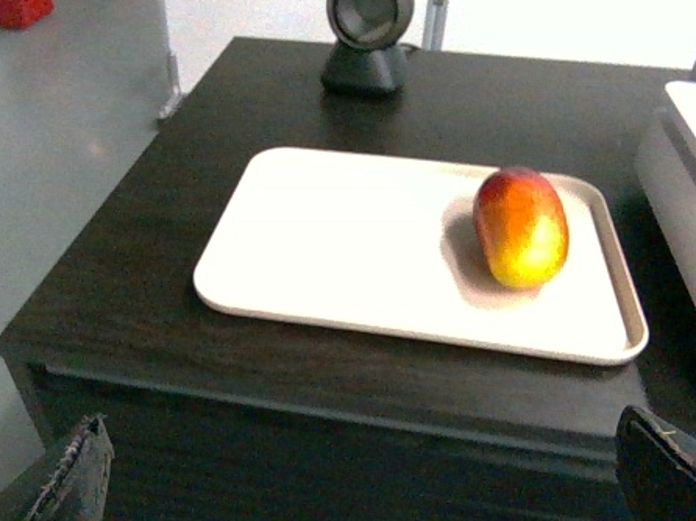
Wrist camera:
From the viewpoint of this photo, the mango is forty-two centimetres away.
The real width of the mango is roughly six centimetres.
